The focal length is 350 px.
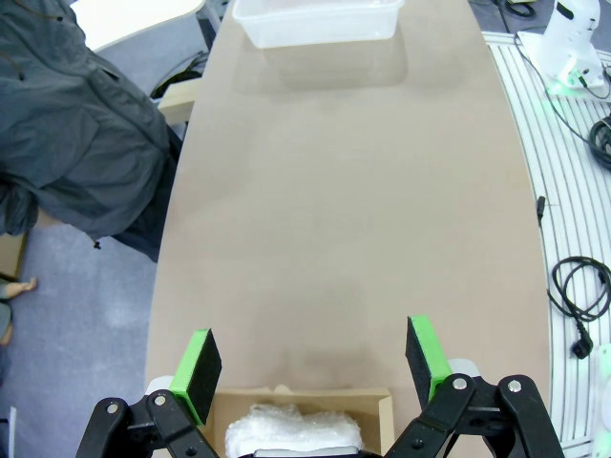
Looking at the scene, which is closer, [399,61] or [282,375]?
[282,375]

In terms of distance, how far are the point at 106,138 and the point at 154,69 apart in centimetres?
188.6

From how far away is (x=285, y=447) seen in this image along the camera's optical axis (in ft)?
1.087

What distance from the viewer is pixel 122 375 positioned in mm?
1443

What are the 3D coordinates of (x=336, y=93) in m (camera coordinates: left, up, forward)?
(-0.050, 0.252, 0.582)

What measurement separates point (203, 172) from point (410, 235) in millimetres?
355

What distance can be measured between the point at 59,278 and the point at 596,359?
2.379 metres

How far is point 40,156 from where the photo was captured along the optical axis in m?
0.462

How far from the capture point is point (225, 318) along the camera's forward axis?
0.484 metres

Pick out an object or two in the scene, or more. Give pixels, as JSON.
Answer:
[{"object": "open cardboard box", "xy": [305, 406]}]

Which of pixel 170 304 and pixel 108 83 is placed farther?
pixel 108 83

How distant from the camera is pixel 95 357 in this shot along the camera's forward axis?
149.7cm

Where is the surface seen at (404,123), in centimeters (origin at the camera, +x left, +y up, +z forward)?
(-15.8, 18.3, 54.0)

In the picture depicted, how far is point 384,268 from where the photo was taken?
1.539ft

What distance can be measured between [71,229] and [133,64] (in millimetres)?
1281

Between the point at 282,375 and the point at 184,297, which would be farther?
the point at 184,297

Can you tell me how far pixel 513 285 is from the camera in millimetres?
427

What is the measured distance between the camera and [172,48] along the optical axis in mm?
2085
